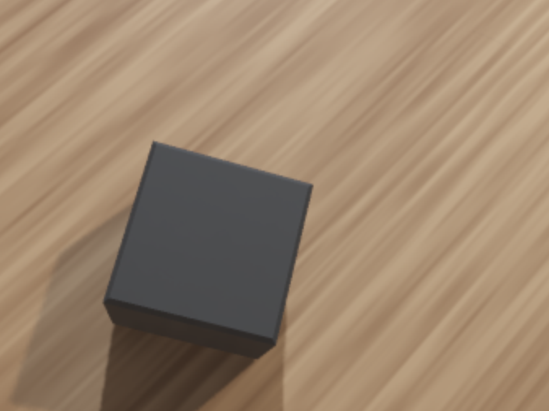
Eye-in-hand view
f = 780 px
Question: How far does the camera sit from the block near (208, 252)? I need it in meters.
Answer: 0.147 meters

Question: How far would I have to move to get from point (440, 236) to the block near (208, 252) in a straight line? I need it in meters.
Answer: 0.067 meters

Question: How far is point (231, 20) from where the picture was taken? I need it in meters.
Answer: 0.196 meters

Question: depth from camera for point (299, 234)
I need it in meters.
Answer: 0.150 meters

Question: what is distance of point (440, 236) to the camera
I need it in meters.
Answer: 0.188 meters

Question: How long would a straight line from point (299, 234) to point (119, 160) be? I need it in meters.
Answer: 0.054 meters

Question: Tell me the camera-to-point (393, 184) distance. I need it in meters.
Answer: 0.190 meters

